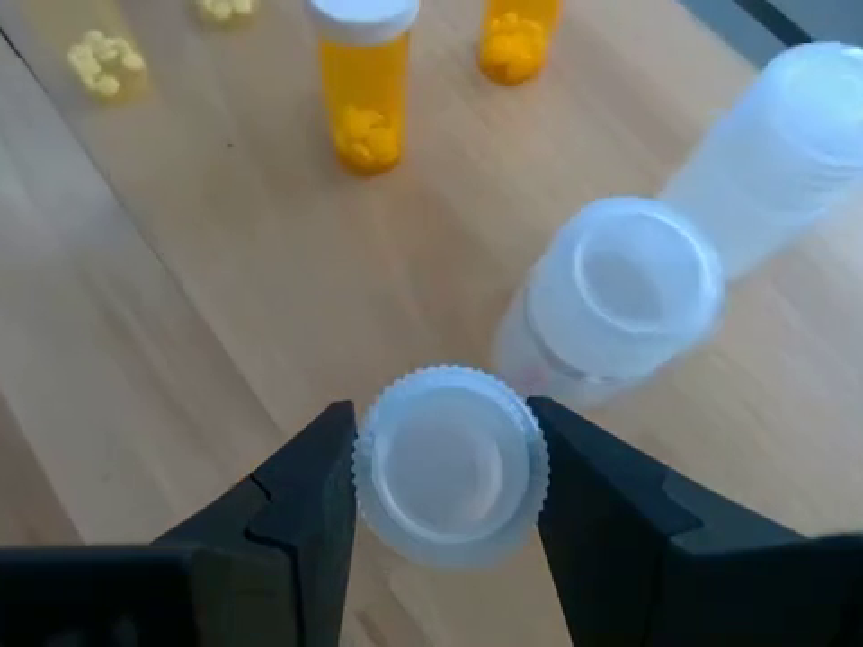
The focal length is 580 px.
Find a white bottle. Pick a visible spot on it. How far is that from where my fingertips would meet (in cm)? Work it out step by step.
Where the fingertips would meet: at (447, 423), depth ≈ 10.9 cm
White bottle: at (450, 466), depth ≈ 9.1 cm
Ahead = object depth - fingertip depth = 9.1 - 10.9 = -1.8 cm
Right of the fingertips ≈ -0.1 cm
Down from the fingertips ≈ 0.4 cm
Total distance = √(ahead² + right² + down²) = √((-1.8)² + (-0.1)² + 0.4²) = 1.8 cm
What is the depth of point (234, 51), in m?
0.20
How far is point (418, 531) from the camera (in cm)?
9.0
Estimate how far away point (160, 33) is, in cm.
20.1
